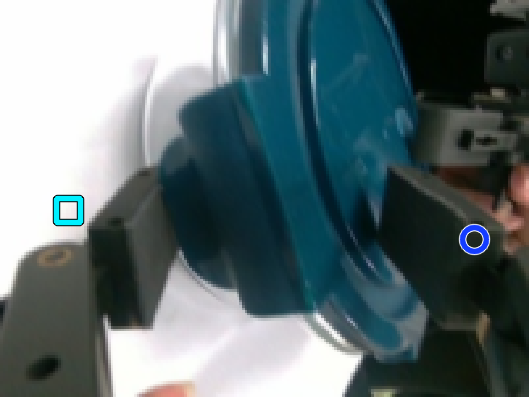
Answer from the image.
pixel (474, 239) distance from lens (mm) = 67
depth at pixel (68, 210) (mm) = 108
